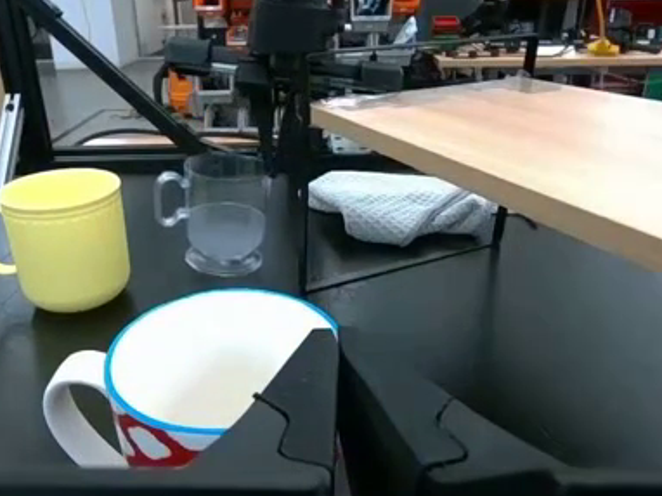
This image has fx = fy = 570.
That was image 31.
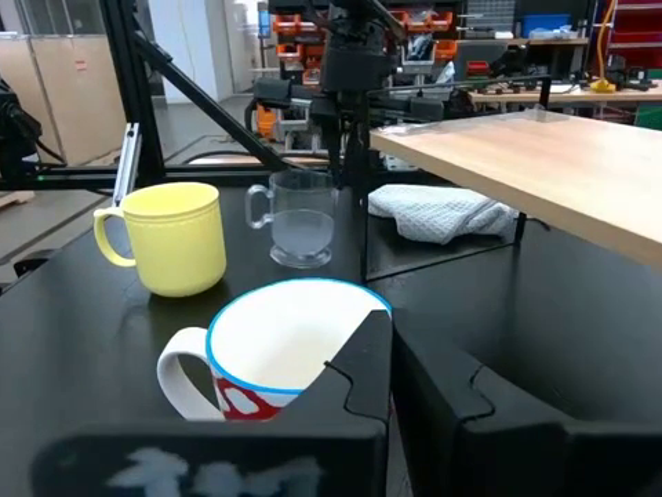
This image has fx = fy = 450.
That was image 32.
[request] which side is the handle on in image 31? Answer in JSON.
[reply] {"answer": "left"}
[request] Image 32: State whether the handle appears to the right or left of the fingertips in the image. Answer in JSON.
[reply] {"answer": "left"}
